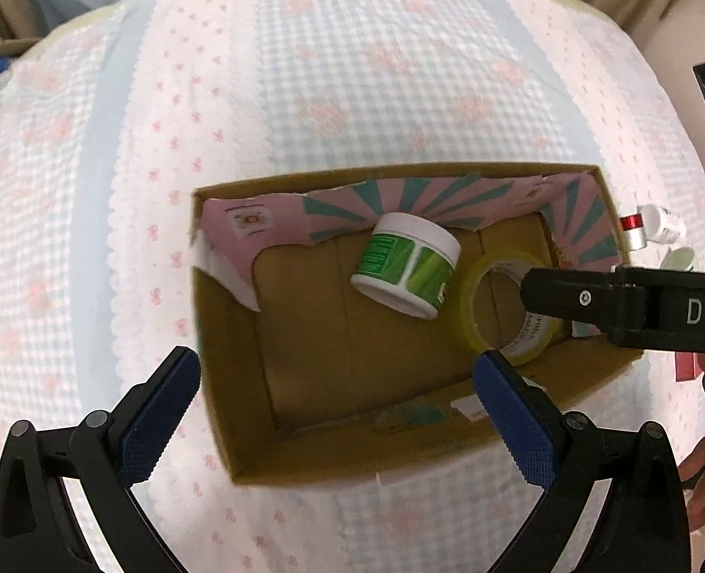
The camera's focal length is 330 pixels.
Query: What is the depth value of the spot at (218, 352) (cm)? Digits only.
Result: 17.0
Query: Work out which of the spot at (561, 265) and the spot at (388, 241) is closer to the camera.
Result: spot at (388, 241)
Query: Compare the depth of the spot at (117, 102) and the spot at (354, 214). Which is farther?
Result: spot at (117, 102)
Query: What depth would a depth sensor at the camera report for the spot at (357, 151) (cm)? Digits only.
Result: 28.8
